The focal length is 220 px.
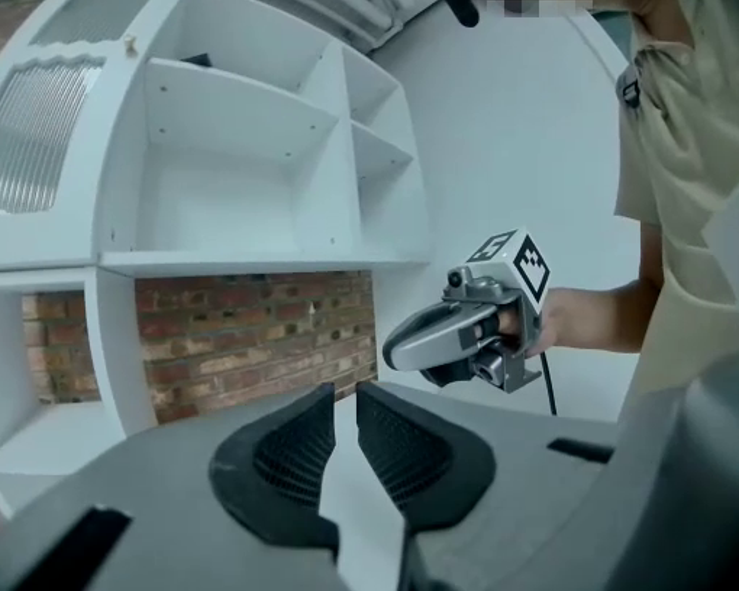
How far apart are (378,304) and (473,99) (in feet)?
2.990

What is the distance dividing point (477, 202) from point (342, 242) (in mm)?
617

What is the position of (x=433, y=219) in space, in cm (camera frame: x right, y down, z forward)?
(27.2, -31.1, 86.5)

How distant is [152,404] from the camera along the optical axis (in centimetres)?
36.3

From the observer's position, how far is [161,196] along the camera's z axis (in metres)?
0.330

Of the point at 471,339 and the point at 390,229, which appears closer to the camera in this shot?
the point at 471,339

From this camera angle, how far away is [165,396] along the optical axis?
39.0 cm

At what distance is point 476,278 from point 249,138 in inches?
21.85

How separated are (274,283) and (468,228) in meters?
0.725

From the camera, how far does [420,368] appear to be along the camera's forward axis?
0.598ft

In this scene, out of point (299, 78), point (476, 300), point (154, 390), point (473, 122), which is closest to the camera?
point (476, 300)

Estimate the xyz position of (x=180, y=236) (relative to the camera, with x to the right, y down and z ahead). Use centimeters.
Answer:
(-42.3, -12.7, 37.3)

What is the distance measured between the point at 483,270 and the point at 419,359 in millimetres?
123

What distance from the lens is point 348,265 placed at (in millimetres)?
500

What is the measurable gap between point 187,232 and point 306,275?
381 millimetres

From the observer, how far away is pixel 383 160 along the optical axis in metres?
0.595

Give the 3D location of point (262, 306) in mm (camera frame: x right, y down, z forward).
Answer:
(-310, 36, 591)

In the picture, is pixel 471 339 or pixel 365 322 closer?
pixel 471 339

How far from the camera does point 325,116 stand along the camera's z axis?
0.373 metres

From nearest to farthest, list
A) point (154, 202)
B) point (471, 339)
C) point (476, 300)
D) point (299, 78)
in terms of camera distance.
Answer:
point (471, 339)
point (476, 300)
point (154, 202)
point (299, 78)

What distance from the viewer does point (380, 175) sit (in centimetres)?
69.2

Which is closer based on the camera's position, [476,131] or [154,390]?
[154,390]

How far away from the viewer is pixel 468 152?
0.723m
